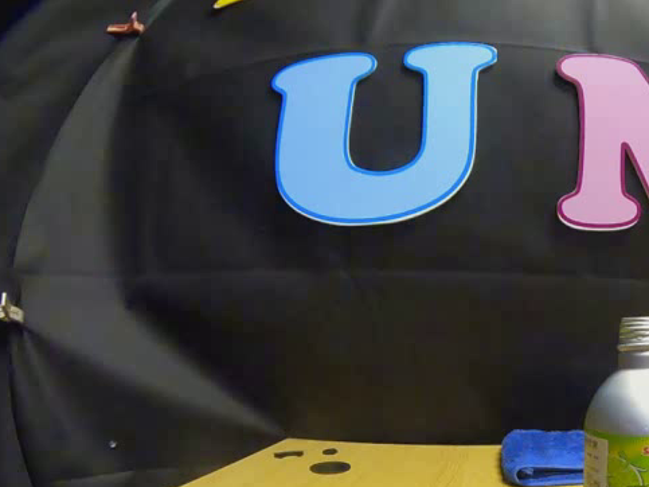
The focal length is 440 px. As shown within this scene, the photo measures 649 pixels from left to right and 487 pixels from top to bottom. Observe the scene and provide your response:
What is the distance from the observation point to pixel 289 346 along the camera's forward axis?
592 mm

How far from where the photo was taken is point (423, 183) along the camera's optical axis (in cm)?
53.6

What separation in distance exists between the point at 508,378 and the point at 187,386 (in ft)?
1.57

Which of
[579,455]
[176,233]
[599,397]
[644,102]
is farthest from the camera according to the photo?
[176,233]

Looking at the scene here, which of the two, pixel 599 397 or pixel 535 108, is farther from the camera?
pixel 535 108

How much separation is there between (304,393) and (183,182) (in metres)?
0.41

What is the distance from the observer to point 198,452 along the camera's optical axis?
1.968 feet

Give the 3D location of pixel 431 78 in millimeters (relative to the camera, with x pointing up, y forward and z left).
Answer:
(262, 559, -119)

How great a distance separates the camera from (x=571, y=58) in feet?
1.64

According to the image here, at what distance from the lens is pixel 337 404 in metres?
0.57

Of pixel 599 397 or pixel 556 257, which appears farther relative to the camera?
pixel 556 257

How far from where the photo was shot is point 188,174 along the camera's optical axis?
66.8cm

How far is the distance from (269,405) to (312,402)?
0.07m

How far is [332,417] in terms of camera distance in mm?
577

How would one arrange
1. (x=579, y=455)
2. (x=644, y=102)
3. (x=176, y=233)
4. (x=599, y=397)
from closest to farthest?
(x=599, y=397), (x=579, y=455), (x=644, y=102), (x=176, y=233)

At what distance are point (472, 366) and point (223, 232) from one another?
16.24 inches

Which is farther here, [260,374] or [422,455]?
[260,374]

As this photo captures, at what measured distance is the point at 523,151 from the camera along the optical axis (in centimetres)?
50.6

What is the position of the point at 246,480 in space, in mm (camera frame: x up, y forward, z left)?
(-304, 462, 127)

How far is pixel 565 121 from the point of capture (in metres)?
0.49

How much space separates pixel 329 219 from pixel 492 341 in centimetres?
27.7

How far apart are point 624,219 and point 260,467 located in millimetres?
603

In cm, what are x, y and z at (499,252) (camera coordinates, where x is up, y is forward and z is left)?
(-1.0, 50.6, -21.4)
